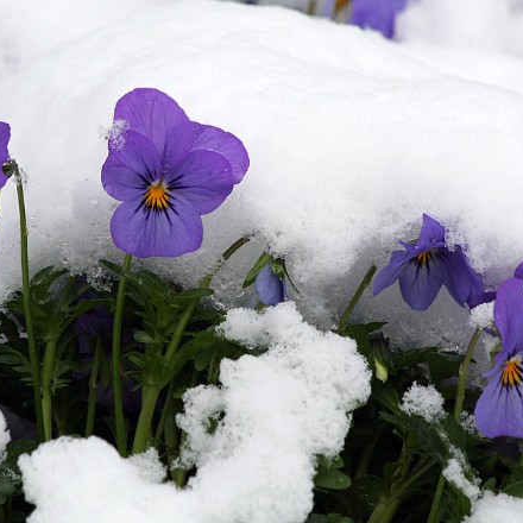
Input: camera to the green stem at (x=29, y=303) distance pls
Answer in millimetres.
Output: 375 millimetres.
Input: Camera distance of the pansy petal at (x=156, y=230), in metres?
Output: 0.368 metres.
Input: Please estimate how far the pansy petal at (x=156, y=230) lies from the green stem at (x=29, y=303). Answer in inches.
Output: 1.6 inches.
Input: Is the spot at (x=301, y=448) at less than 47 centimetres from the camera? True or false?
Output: True.
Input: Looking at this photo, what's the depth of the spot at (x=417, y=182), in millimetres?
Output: 393 millimetres.
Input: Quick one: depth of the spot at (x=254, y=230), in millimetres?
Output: 391 millimetres.
